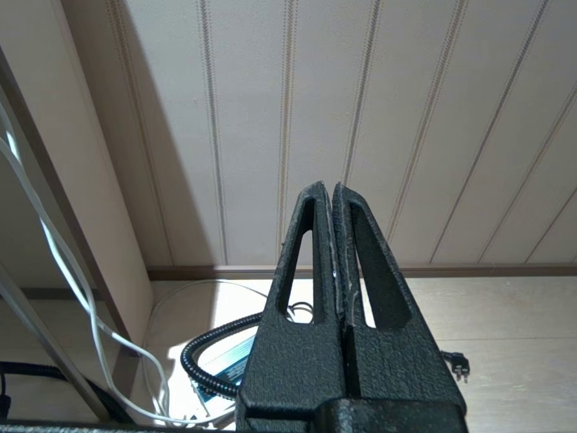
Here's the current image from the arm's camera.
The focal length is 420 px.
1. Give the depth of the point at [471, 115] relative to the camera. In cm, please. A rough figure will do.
~65 cm
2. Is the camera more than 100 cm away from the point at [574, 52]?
No
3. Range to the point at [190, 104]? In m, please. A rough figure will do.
~0.67 m
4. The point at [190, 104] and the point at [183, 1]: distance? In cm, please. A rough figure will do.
~16 cm
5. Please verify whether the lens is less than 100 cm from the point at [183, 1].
Yes
